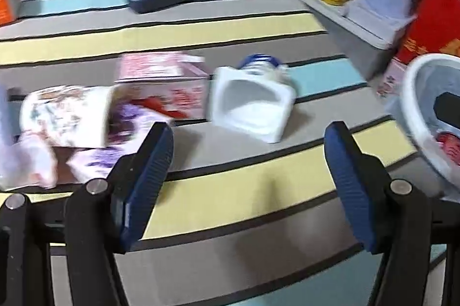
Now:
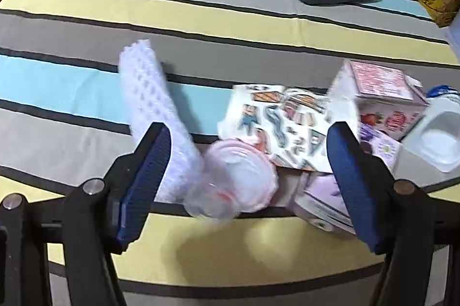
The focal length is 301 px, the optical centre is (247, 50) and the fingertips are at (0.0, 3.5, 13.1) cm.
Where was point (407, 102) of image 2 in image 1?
[175, 79]
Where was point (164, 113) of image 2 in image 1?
out of view
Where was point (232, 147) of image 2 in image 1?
[26, 136]
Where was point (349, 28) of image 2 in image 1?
[181, 24]
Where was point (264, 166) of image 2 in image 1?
[45, 147]
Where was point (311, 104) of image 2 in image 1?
[78, 95]
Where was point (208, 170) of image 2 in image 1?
[19, 157]
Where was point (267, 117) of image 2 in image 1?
[47, 110]
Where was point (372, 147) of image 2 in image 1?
[134, 125]
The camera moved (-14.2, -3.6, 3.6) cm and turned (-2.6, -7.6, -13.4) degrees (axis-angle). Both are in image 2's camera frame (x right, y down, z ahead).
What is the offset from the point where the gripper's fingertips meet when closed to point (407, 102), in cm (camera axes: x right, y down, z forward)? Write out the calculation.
Same point in image 1: (175, 79)
Lens distortion: too large to triangulate
Depth ≈ 19.3 cm
Right of the camera ≈ 11.5 cm
Down from the camera ≈ 3.7 cm
Offset = (right, down, depth) − fingertips = (11.5, 3.7, 19.3) − (0.0, 3.5, 13.1) = (11.5, 0.2, 6.2) cm
Is that point where the fingertips would close? no
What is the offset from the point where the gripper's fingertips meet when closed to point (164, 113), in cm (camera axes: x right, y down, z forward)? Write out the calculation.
Same point in image 1: out of view, so can't triangulate
Depth ≈ 16.6 cm
Right of the camera ≈ -4.8 cm
Down from the camera ≈ 3.6 cm
Offset = (right, down, depth) − fingertips = (-4.8, 3.6, 16.6) − (0.0, 3.5, 13.1) = (-4.8, 0.1, 3.5) cm
Is that point where the fingertips would close? no
